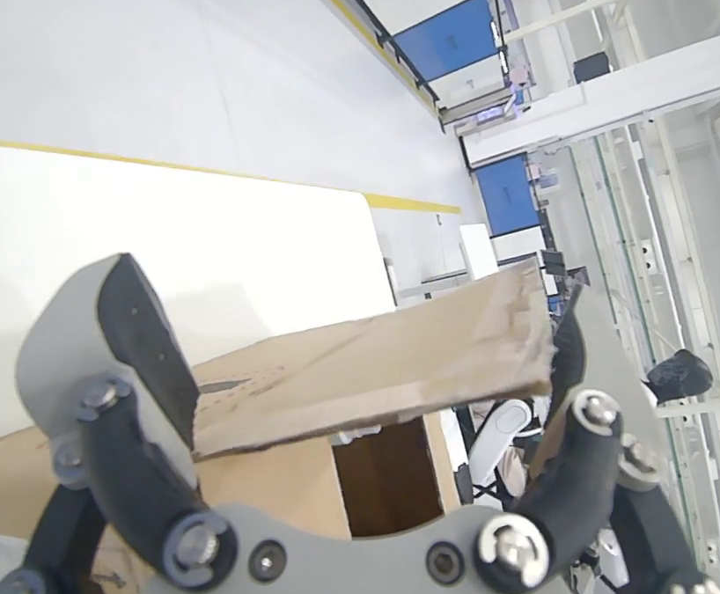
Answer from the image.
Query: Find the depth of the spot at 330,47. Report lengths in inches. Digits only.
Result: 103.5
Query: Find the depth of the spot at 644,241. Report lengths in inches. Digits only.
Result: 223.3
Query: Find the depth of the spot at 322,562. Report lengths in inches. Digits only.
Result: 2.3
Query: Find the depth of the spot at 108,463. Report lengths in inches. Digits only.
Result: 2.8
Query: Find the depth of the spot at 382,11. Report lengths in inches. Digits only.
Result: 126.7
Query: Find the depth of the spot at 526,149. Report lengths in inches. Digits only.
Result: 227.7
